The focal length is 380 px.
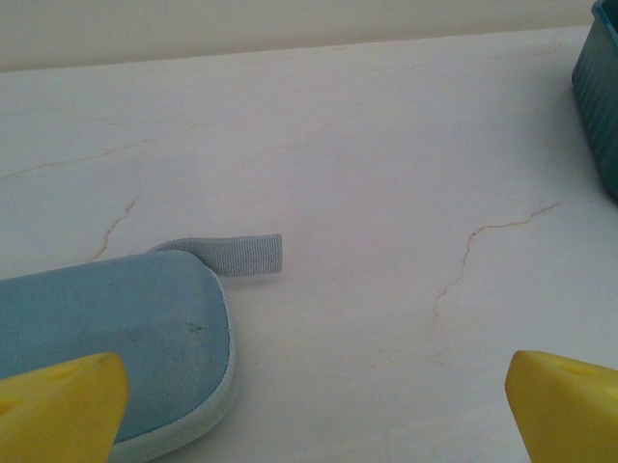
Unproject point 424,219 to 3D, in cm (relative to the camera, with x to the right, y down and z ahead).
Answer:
(7.0, -0.7, 23.0)

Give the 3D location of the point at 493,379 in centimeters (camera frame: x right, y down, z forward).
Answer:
(8.0, 6.4, 16.3)

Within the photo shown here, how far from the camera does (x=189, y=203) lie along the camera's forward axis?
0.785 feet

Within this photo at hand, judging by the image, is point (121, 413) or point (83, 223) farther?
point (83, 223)

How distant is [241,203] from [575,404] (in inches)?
7.81

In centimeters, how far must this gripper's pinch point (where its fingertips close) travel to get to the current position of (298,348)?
8.1

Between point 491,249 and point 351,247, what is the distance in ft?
0.260

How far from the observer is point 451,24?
1.443 ft

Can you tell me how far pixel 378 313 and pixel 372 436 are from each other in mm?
56

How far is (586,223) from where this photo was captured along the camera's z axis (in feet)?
0.744

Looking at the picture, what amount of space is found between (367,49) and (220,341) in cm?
37.0

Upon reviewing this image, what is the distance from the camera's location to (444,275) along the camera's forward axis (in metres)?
0.201

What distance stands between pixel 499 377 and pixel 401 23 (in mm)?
398

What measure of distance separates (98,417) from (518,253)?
210mm

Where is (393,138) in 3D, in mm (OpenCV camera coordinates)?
(64, -71, 290)

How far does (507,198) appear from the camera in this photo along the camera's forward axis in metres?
0.243

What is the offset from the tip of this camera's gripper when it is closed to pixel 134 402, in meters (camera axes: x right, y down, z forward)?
(-0.058, 0.020, 0.028)

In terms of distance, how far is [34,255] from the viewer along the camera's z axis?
0.686 feet

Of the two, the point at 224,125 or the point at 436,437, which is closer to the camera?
the point at 436,437

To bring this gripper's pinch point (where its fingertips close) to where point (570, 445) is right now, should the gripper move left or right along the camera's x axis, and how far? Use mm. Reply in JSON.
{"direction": "right", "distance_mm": 49}

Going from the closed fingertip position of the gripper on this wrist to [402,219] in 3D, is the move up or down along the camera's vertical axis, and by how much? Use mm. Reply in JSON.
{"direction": "up", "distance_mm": 42}

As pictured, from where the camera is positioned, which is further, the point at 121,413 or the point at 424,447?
the point at 424,447

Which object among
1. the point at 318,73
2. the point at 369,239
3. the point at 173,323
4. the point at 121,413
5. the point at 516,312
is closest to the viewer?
the point at 121,413

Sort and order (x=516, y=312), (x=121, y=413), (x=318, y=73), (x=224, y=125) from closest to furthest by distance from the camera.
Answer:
(x=121, y=413) < (x=516, y=312) < (x=224, y=125) < (x=318, y=73)

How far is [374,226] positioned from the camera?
22.6 centimetres

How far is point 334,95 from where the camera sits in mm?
336

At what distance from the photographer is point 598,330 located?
178 millimetres
